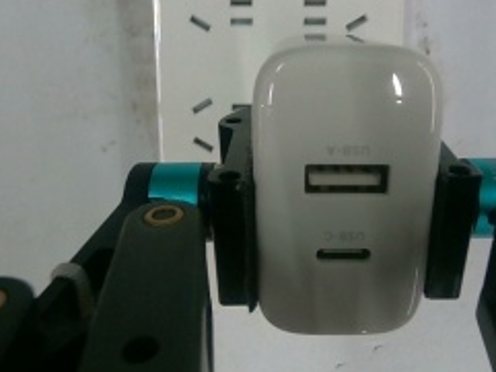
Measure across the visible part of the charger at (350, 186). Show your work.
Physical span ~ 3.4 cm
Endpoints: (255, 181), (432, 191)
Span in the image = sqrt((432 - 255)**2 + (191 - 181)**2) = 177 px
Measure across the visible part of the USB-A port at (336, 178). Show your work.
Physical span ~ 1.6 cm
Endpoints: (305, 178), (387, 178)
Span in the image = 387 - 305 = 82 px
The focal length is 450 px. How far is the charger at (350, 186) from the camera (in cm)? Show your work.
Distance = focal length * physical span / span in the image = 450 * 3.4 / 177 = 8.6 cm
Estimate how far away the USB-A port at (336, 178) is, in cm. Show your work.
Distance = focal length * physical span / span in the image = 450 * 1.6 / 82 = 8.8 cm
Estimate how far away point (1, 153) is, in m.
0.193
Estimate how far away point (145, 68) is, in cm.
18.6
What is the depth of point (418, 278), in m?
0.093
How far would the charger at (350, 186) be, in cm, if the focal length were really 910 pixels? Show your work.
Distance = focal length * physical span / span in the image = 910 * 3.4 / 177 = 17.5 cm
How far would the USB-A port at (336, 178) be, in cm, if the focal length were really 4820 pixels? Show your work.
Distance = focal length * physical span / span in the image = 4820 * 1.6 / 82 = 94.0 cm
